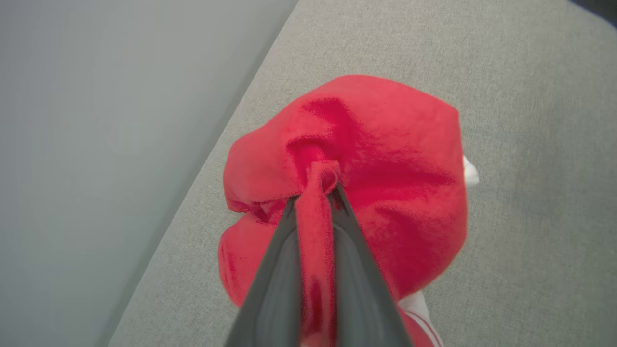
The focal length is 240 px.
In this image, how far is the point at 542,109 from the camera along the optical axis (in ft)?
0.788

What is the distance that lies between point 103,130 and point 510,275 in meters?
0.542

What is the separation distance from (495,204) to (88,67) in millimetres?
519

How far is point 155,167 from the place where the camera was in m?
0.460

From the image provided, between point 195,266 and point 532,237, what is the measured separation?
340 mm

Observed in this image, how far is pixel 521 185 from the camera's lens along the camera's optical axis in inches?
8.64

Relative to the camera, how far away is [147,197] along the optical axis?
18.39 inches

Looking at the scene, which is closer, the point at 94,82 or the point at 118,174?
the point at 94,82

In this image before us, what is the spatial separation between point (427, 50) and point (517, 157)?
16.4 centimetres

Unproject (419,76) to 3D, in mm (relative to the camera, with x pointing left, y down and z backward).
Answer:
(-136, -109, -282)

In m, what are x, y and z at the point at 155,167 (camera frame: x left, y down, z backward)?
(0.300, 0.003, -0.460)

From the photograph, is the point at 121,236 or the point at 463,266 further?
the point at 121,236

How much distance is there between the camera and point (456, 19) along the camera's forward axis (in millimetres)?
304

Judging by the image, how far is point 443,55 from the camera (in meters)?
0.286

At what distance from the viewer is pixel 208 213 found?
286mm

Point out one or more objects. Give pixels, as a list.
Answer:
- garment [385, 159]

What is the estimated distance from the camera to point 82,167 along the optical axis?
34.7 cm

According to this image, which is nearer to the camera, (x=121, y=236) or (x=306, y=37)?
(x=306, y=37)
